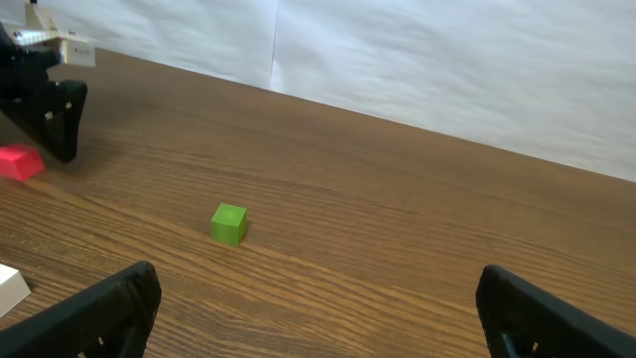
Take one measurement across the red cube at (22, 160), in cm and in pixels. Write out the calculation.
Actual size: about 3.8 cm
Edge pixels: (22, 144), (22, 181)
Apparent size = 181 - 144 = 37 px
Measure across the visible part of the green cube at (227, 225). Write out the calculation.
Actual size: about 3.6 cm
Edge pixels: (223, 243), (232, 206)
Apparent size = sqrt((232 - 223)^2 + (243 - 206)^2) = 38 px
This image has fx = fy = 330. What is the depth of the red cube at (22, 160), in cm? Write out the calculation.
Depth = focal length * actual size / apparent size = 330 * 3.8 / 37 = 33.9 cm
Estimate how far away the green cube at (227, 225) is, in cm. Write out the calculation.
Depth = focal length * actual size / apparent size = 330 * 3.6 / 38 = 31.3 cm
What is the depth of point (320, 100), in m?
0.633
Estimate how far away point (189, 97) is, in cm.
55.3
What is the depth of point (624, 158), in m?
0.559
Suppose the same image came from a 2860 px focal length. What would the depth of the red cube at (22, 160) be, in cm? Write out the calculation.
Depth = focal length * actual size / apparent size = 2860 * 3.8 / 37 = 293.7 cm
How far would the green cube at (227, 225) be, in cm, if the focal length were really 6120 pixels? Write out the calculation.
Depth = focal length * actual size / apparent size = 6120 * 3.6 / 38 = 579.8 cm
